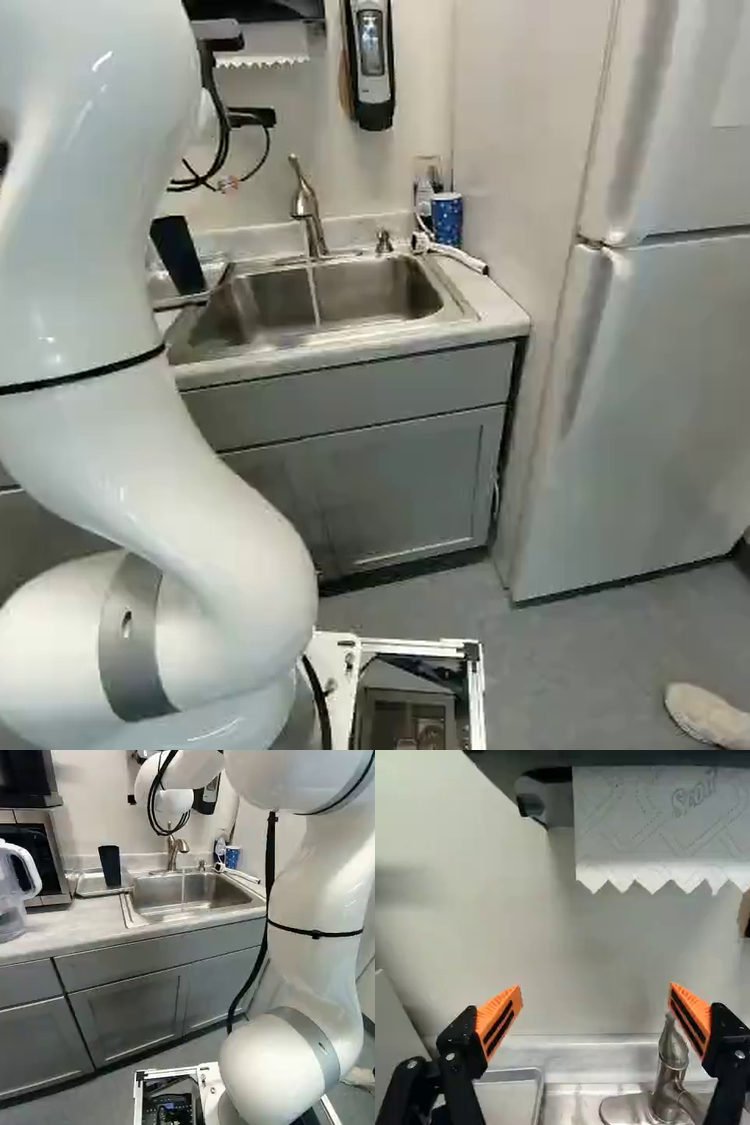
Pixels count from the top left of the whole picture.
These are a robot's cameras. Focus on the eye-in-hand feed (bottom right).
Q: What's the z-distance of the faucet located at (673,1070) from the camera?
A: Its depth is about 0.271 metres.
Q: What's the z-distance of the spot at (638,1076) from the camera?
A: Its depth is about 0.405 metres.
Q: What's the z-distance of the metal tray located at (541,1093) from the camera?
A: Its depth is about 0.393 metres.
